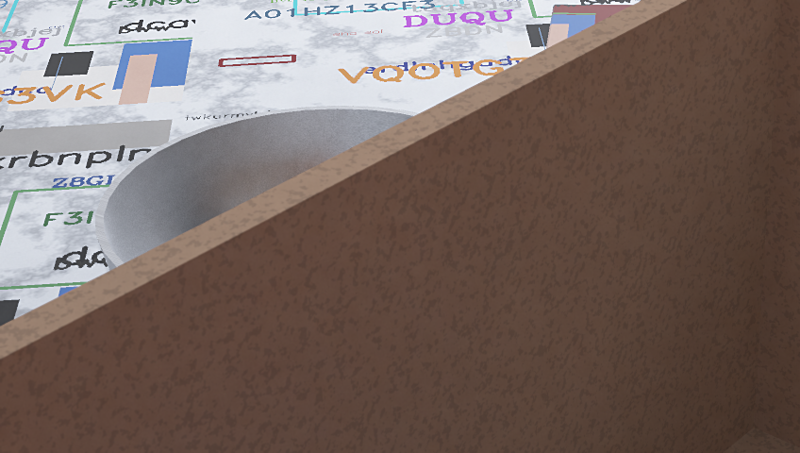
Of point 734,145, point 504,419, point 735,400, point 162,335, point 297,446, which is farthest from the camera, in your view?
point 735,400

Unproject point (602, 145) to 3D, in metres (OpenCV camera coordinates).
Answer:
(0.053, -0.021, 0.447)

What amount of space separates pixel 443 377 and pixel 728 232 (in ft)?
0.42

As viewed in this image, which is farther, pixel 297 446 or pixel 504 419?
pixel 504 419

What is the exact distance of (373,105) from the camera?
809 millimetres

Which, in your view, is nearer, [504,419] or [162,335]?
[162,335]

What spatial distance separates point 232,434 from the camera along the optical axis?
37.4cm

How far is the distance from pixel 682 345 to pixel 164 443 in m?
0.20

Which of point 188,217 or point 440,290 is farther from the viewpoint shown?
point 188,217

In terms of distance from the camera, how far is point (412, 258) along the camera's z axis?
1.318 feet

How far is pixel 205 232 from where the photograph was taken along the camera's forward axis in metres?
0.36

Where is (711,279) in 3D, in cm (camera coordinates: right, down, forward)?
(9.4, 1.6, 51.4)

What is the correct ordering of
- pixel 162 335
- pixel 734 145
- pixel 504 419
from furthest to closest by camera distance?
pixel 734 145
pixel 504 419
pixel 162 335

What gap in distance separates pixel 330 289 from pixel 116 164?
0.40 metres

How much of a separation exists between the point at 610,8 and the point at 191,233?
0.39 metres

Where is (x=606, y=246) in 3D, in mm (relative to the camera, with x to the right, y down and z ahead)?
(56, 6, 464)

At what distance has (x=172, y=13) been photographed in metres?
0.92

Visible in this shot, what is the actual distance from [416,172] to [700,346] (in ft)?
0.54

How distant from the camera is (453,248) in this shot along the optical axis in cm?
41.3

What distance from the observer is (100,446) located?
1.131 feet

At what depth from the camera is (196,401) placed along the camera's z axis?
0.36m

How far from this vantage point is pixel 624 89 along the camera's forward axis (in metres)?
0.45
